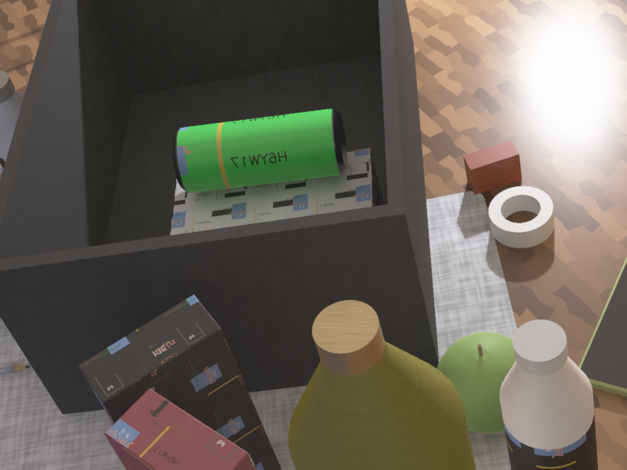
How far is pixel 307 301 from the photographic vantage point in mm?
813

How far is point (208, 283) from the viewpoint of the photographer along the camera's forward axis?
31.47 inches

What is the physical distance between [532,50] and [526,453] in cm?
51.4

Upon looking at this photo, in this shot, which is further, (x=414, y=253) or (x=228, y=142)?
(x=228, y=142)

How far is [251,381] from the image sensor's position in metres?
0.88

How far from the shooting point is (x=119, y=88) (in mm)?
1139

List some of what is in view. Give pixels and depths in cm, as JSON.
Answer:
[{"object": "can", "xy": [260, 151], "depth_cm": 90.2}]

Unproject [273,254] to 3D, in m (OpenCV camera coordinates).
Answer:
(-0.027, 0.013, 0.778)

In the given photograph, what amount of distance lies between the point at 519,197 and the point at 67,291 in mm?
375

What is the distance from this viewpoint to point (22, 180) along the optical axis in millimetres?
874

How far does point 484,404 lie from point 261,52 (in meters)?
0.49

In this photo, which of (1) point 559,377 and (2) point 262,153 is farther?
(2) point 262,153

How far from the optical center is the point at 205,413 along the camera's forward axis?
0.76 m

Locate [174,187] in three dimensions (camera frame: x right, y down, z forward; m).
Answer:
(-0.129, -0.044, 1.069)

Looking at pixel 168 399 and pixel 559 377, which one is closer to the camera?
pixel 559 377

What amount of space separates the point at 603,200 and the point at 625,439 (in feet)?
0.75

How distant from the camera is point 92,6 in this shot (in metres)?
1.09

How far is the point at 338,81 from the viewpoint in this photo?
1.12 m
